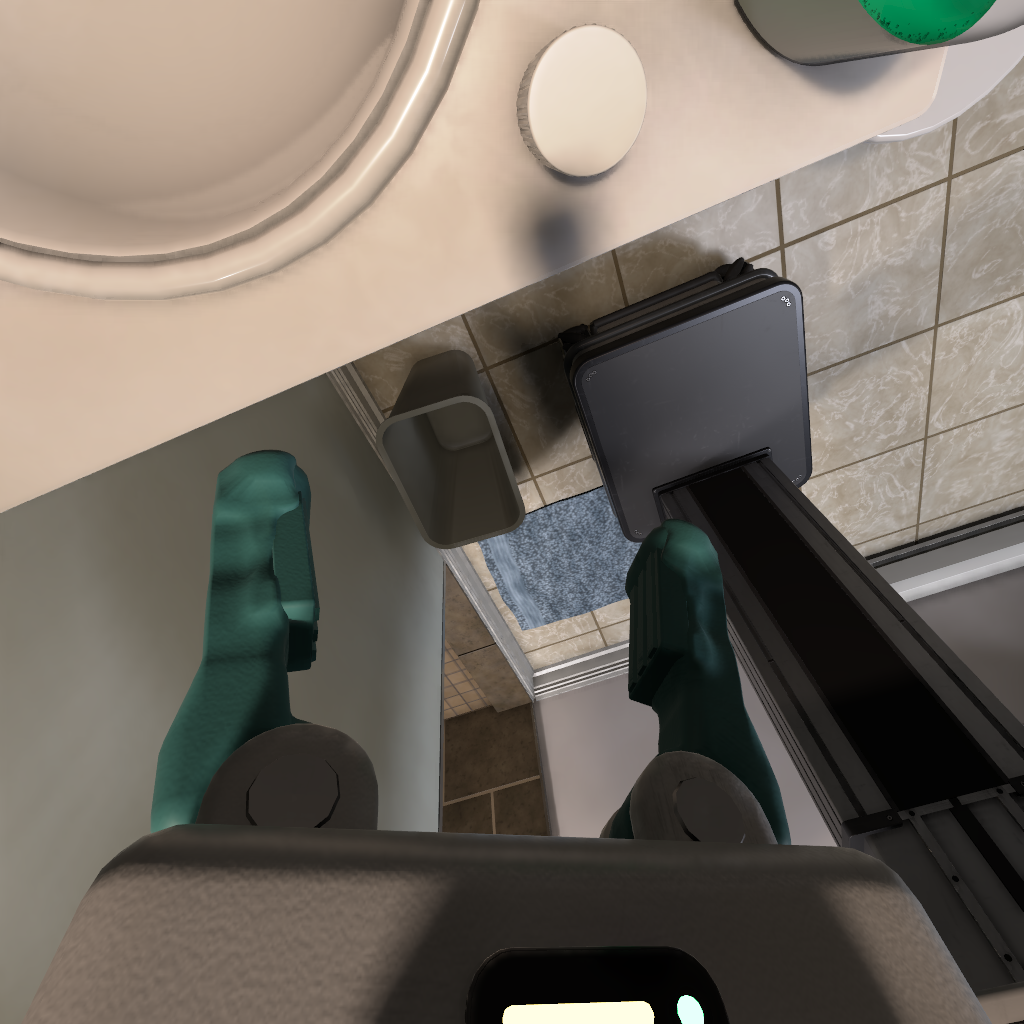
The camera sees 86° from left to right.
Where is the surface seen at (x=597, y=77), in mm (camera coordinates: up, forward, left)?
(159, 199, -31)

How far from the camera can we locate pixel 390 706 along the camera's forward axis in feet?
2.719

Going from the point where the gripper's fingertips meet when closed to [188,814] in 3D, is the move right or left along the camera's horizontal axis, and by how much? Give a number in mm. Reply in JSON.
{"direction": "left", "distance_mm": 27}

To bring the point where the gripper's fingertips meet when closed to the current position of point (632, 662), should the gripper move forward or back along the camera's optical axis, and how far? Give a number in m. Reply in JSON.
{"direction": "back", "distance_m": 0.018}

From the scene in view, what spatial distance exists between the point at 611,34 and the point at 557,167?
4.3cm

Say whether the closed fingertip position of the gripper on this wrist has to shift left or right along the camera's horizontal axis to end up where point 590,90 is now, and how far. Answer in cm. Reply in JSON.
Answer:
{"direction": "right", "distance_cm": 3.6}

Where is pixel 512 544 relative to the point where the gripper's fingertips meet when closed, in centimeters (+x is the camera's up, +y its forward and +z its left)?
(-8.5, 133.6, -0.8)

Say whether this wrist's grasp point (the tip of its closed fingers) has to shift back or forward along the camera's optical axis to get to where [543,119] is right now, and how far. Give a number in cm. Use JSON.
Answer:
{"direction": "forward", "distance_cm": 8.2}

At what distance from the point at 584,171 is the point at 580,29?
43 mm

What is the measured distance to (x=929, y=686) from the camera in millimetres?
644

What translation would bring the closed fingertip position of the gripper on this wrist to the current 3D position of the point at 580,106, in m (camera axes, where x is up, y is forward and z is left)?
(0.155, 0.080, -0.033)

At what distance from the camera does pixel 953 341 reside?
4.054ft

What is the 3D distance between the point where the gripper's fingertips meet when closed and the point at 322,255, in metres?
0.205

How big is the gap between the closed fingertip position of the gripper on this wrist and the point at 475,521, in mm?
943

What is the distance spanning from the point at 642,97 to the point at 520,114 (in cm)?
4.9

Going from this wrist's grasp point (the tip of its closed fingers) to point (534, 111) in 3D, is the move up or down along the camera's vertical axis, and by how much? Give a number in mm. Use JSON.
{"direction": "up", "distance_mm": 153}

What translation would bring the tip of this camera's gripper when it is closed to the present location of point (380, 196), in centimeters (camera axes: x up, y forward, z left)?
(14.7, 12.6, 5.3)

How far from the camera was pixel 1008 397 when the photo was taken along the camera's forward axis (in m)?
1.336

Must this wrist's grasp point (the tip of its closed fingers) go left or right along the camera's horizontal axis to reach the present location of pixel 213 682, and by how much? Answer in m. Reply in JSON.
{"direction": "left", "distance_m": 0.031}

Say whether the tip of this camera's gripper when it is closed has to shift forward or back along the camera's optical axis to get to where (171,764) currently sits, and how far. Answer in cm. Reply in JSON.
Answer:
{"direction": "back", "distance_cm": 6.3}
